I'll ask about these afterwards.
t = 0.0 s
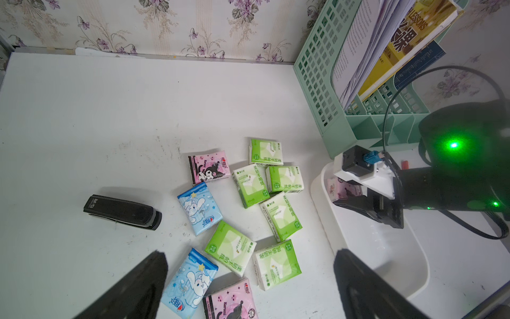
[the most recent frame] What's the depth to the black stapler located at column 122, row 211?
10.7 inches
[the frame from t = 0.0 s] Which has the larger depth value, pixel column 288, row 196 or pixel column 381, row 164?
pixel column 288, row 196
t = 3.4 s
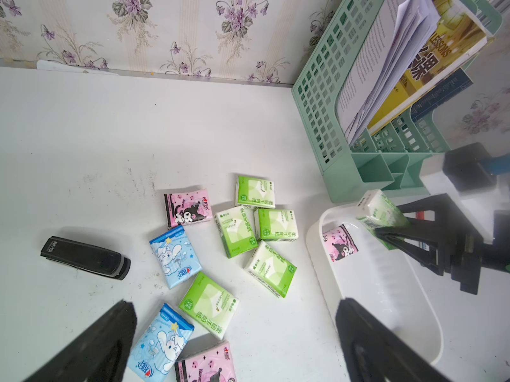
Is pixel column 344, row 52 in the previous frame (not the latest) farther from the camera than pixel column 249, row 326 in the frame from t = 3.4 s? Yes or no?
yes
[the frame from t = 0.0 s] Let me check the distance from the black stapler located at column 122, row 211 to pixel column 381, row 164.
15.7 inches
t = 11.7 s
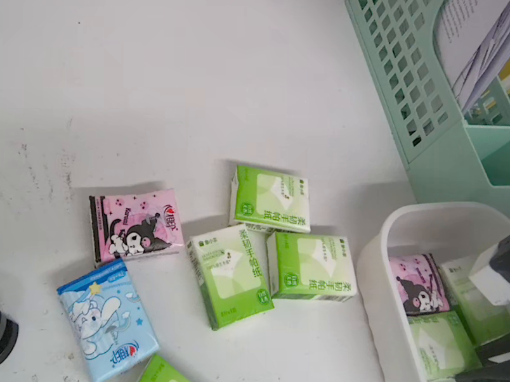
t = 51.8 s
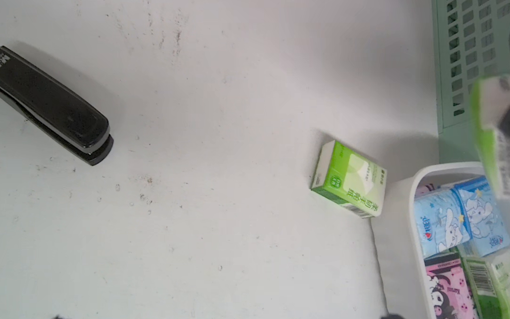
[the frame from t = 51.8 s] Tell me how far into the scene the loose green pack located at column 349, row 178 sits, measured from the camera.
13.4 inches
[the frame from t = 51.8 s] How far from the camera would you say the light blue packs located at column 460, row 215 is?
13.9 inches
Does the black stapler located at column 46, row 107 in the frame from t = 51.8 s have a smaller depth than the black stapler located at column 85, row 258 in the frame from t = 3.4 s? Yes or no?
yes
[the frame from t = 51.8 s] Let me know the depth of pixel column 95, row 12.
11.3 inches
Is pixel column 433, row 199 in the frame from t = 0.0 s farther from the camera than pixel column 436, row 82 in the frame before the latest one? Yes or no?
no
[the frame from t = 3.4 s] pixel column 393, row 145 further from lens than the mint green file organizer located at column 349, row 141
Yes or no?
yes
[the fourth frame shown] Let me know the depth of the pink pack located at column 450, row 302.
12.6 inches
